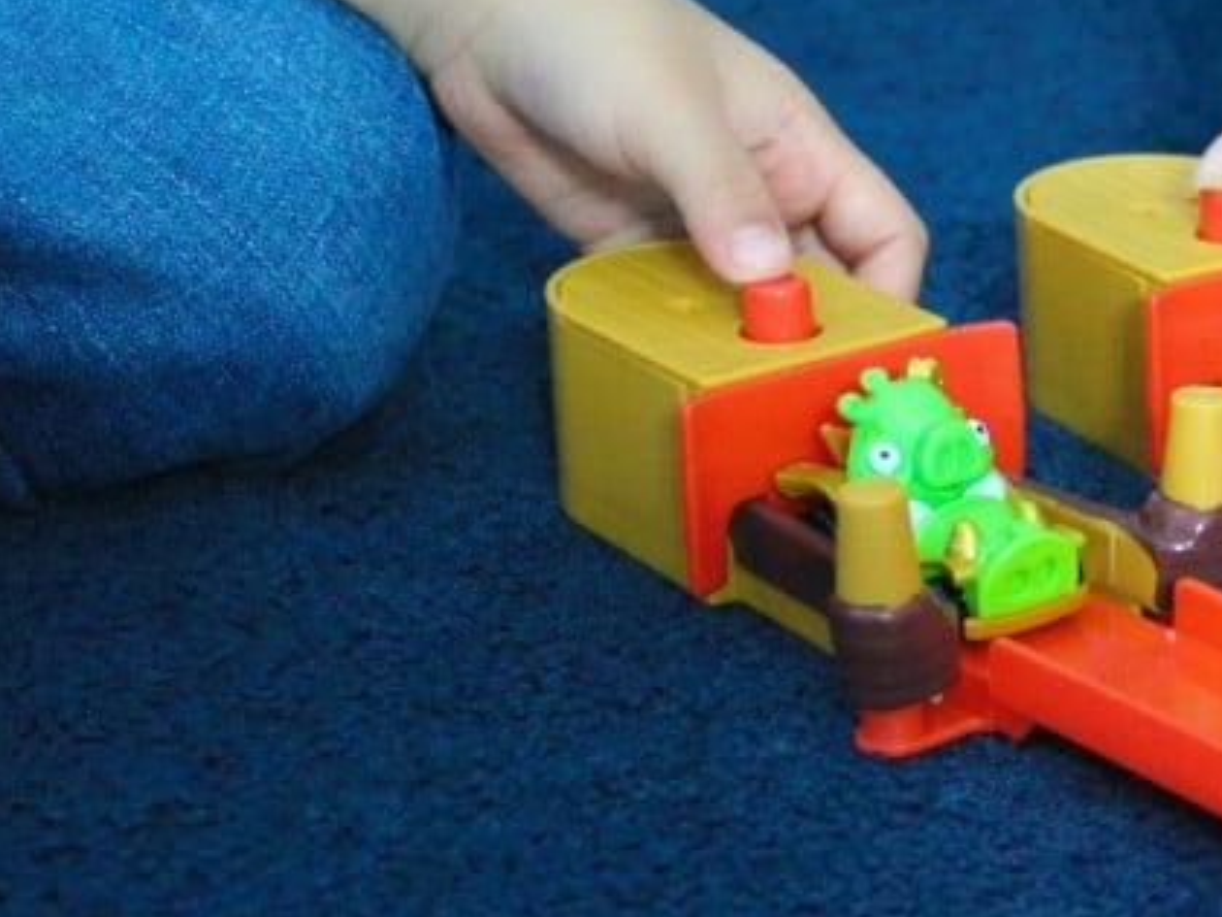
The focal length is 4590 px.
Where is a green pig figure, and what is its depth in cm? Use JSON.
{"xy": [955, 493], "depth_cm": 80.4}
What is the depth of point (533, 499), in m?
0.88
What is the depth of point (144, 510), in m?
0.87
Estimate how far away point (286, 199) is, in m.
0.88
